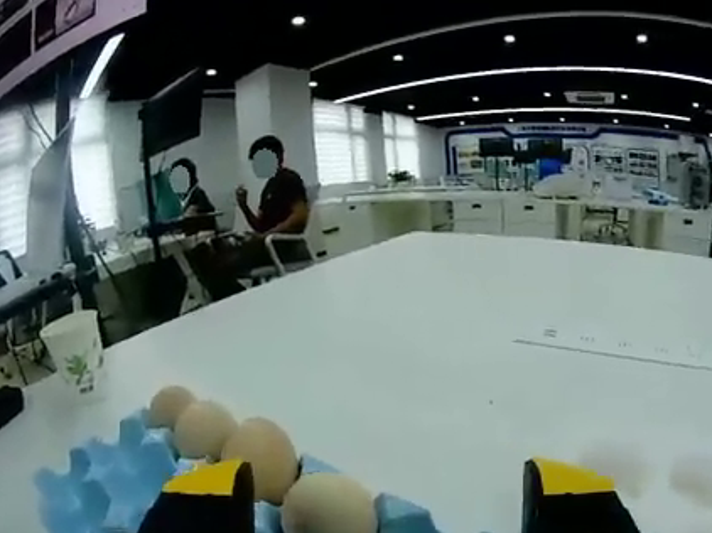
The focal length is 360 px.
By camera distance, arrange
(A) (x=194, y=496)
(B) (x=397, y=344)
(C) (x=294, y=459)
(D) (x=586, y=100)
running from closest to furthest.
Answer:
1. (A) (x=194, y=496)
2. (C) (x=294, y=459)
3. (B) (x=397, y=344)
4. (D) (x=586, y=100)

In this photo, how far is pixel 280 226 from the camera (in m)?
2.033

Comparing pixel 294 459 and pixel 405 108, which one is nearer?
pixel 294 459

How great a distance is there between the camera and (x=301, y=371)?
0.318 meters

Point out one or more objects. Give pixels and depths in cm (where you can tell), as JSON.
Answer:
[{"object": "white tray", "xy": [684, 488]}, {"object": "tan egg", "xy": [331, 518], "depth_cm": 10.6}]

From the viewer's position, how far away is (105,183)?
145.05 inches

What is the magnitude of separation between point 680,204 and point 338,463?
127.62 inches

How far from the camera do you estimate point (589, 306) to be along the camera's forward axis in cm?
38.1

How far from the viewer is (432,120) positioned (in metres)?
6.199

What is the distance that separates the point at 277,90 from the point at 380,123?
2703 millimetres

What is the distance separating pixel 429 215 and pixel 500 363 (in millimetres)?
3809

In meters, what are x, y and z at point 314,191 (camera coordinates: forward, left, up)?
(2.154, 0.257, 0.463)

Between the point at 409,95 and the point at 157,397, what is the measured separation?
6497 mm

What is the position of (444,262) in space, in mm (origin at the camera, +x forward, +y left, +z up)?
(669, -169, 9)

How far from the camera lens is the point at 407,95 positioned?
18.974 ft

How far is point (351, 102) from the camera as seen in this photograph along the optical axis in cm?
606.3

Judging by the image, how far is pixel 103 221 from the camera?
3.684 meters

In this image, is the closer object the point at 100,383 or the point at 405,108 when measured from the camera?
the point at 100,383
